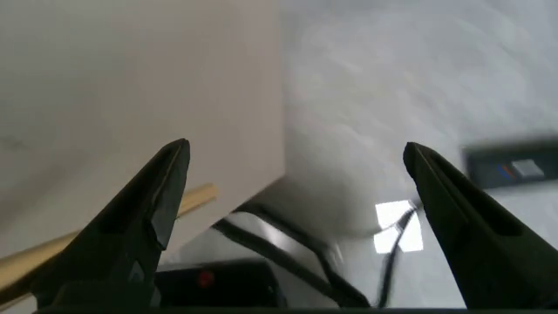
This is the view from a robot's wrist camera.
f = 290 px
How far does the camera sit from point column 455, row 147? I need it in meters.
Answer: 0.659
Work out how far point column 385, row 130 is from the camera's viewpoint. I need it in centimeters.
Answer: 69.3
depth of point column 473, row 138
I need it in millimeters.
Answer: 652
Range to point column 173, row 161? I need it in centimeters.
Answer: 10.3
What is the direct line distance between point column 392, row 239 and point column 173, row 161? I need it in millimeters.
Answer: 716
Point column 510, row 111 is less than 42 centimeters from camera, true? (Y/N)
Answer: N
